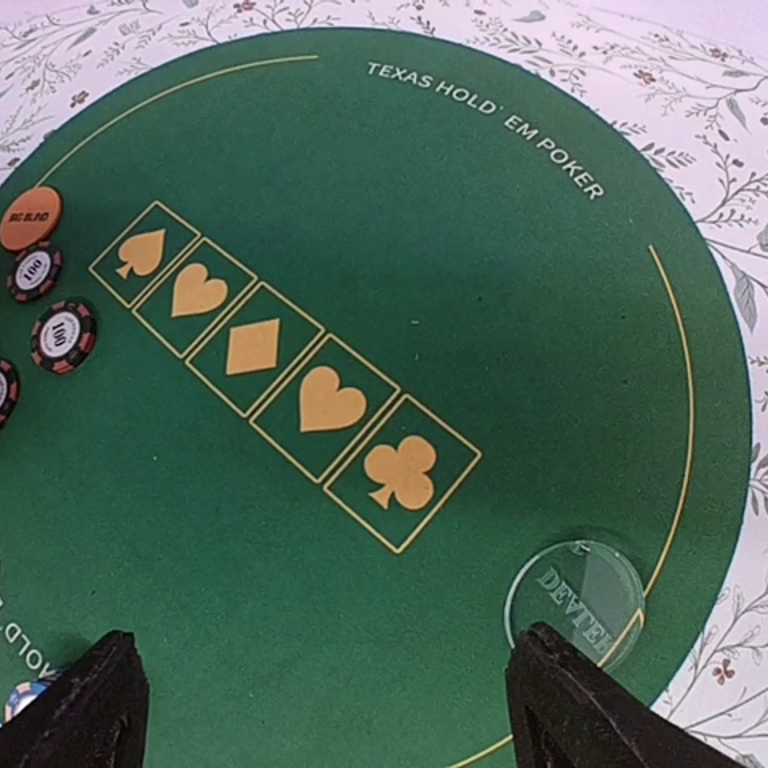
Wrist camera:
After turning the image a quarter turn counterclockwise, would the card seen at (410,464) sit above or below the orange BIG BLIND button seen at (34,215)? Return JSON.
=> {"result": "above"}
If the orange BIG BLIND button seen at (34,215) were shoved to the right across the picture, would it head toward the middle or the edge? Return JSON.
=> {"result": "the middle"}
